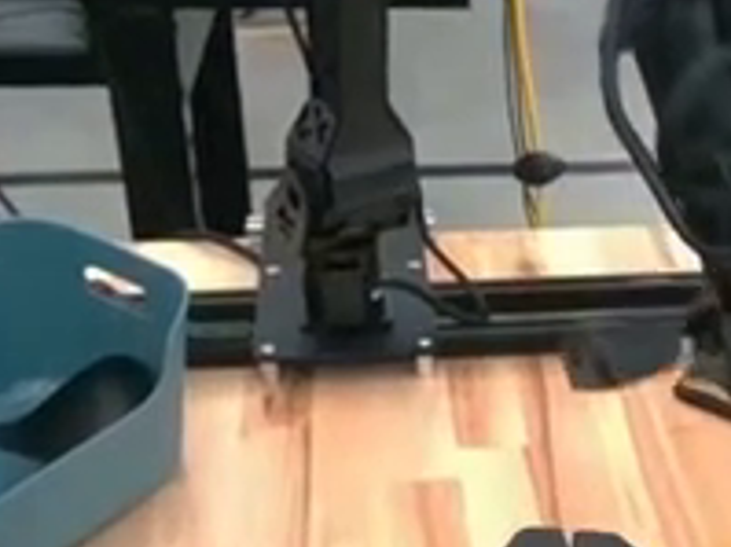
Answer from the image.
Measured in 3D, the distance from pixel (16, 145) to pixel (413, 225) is 268.2cm.
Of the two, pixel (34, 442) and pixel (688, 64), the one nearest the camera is pixel (688, 64).
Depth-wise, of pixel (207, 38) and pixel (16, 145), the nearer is pixel (207, 38).
